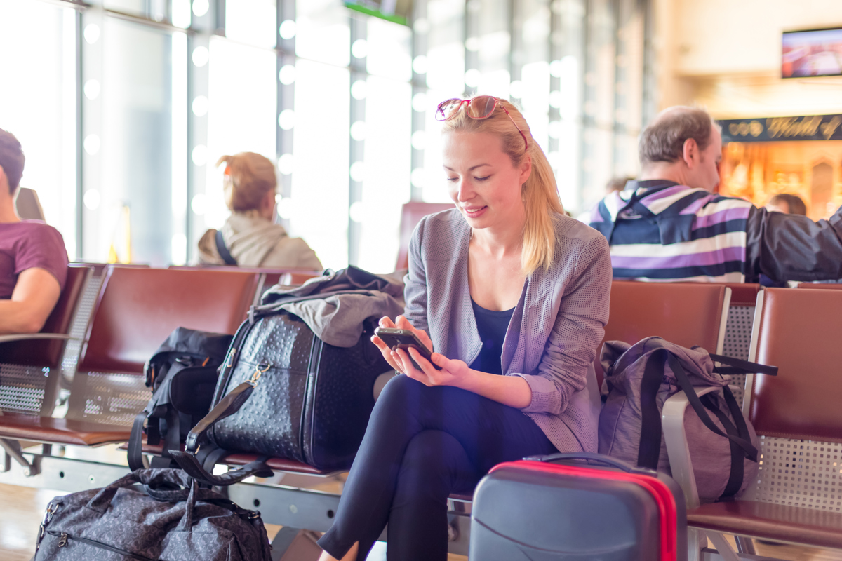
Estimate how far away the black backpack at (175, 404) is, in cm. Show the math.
Edge pixels: (180, 327), (134, 470)
Physical size: about 41.3 cm
Apparent size = sqrt((180 - 134)^2 + (470 - 327)^2) = 150 px
Focal length: about 750 px
Distance from the camera = focal length * physical size / apparent size = 750 * 41.3 / 150 = 206.5 cm
